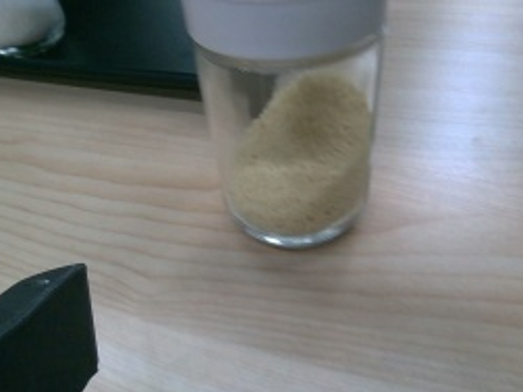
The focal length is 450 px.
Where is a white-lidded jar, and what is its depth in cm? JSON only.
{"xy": [287, 50], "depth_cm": 11.8}
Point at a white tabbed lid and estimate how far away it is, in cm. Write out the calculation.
Pixel: (258, 30)
Edges: (189, 30), (378, 30)
Size in the image = 378 - 189 = 189 px
Real size ≈ 5.2 cm
Distance from the camera = focal length * real size / size in the image = 450 * 5.2 / 189 = 12.4 cm
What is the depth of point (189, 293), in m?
0.173
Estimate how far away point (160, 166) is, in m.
0.227
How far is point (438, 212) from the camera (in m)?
0.192
